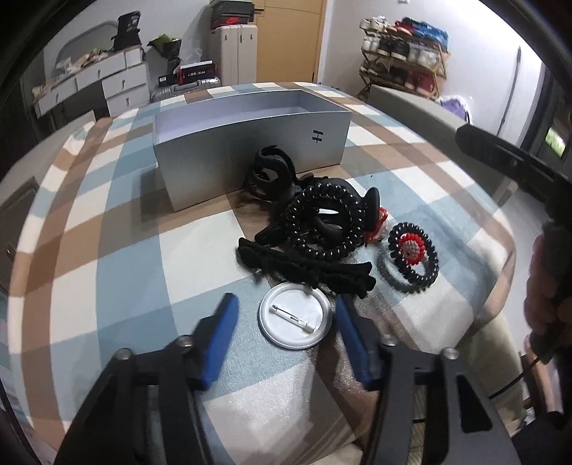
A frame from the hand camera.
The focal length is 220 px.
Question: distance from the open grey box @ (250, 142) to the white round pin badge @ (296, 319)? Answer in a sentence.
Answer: In the real scene, the open grey box @ (250, 142) and the white round pin badge @ (296, 319) are separated by 0.134 metres, point to point.

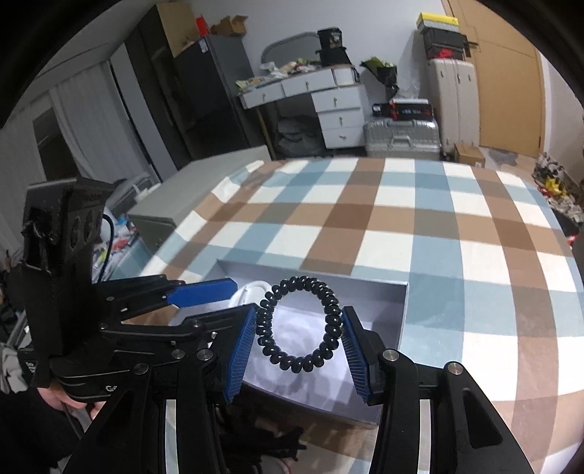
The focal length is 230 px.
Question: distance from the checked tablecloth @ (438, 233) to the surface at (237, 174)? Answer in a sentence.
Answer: In the real scene, the checked tablecloth @ (438, 233) and the surface at (237, 174) are separated by 0.458 metres, point to point.

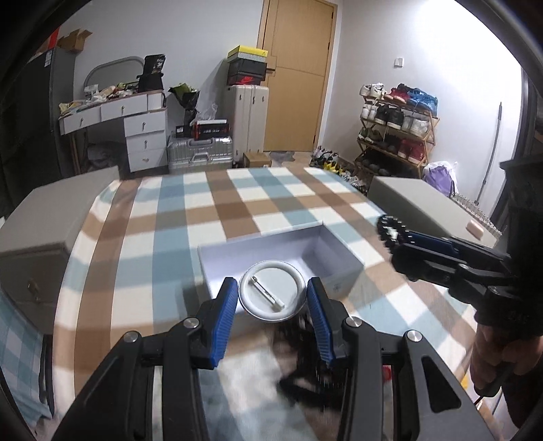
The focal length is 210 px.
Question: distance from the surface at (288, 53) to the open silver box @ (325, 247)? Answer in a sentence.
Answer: In the real scene, the surface at (288, 53) and the open silver box @ (325, 247) are separated by 2.337 metres, point to point.

